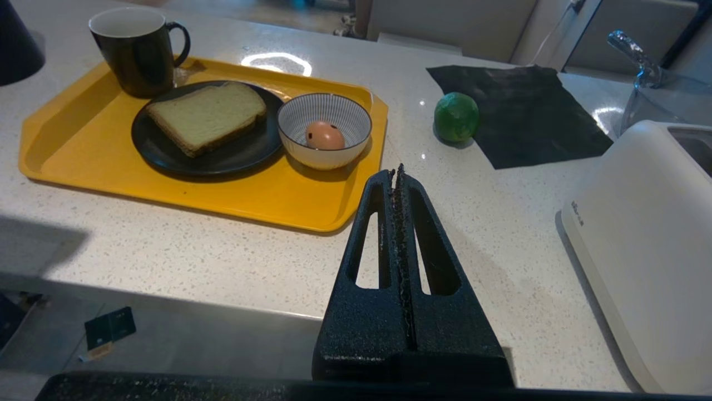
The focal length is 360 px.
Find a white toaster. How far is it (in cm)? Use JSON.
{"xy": [645, 234], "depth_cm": 31.3}
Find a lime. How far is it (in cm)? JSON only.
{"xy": [456, 116], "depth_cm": 49.8}
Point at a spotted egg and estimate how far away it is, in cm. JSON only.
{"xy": [325, 135], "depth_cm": 44.4}
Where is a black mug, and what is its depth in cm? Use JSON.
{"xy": [134, 50], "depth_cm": 46.5}
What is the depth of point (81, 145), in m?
0.455
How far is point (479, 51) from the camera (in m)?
2.005
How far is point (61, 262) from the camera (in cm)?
34.8
